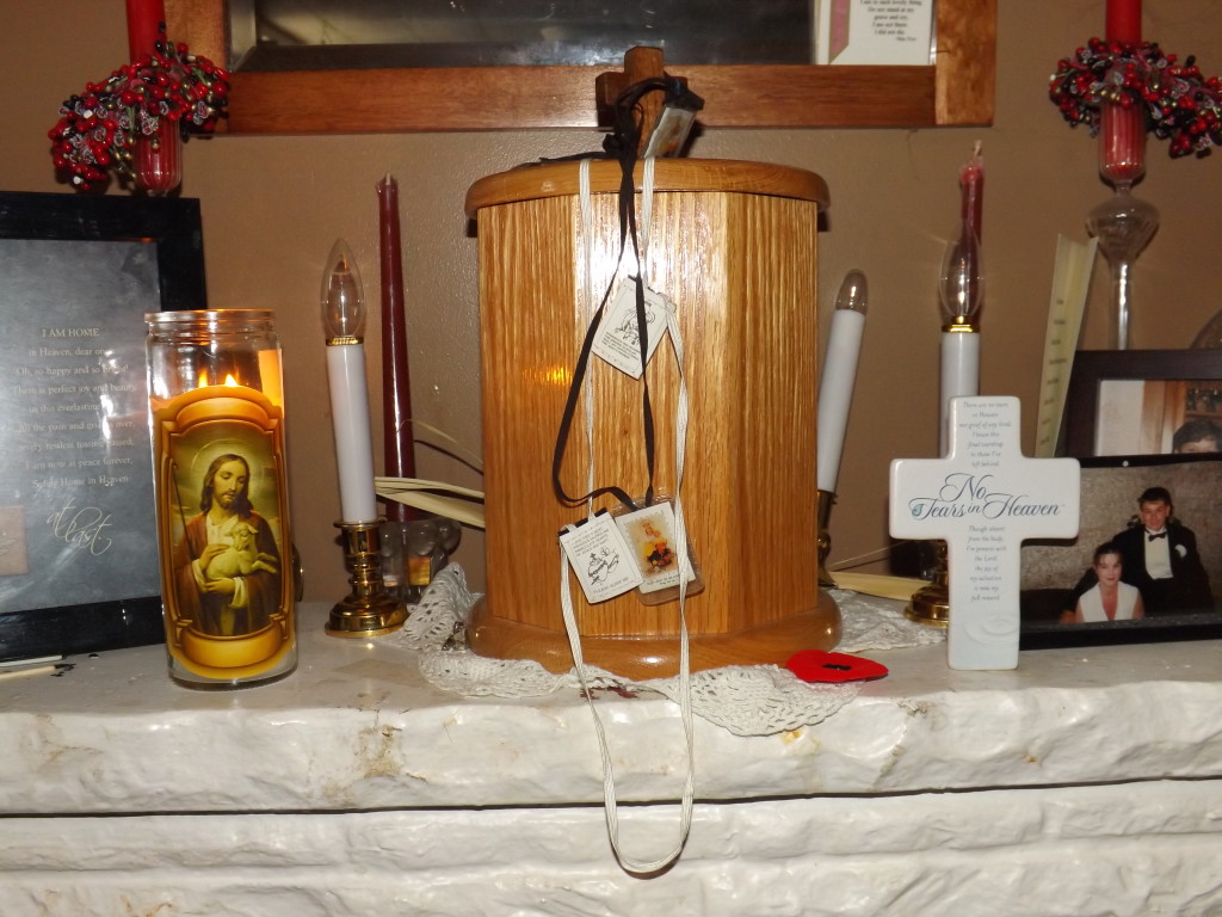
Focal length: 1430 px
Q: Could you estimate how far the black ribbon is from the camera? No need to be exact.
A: Depth: 30 in.
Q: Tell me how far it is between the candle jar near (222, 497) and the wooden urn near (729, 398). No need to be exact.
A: They're about 11 in apart.
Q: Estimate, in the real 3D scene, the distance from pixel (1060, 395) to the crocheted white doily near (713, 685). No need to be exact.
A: That's roughly 13 in.
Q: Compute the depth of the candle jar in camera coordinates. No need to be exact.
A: That's 31 in.
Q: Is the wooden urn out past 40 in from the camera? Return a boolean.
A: false
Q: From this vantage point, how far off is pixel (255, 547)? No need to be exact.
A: Somewhere near 31 in.
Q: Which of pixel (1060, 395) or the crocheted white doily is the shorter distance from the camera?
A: The crocheted white doily is closer.
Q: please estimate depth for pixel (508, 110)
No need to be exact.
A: That's 38 in.
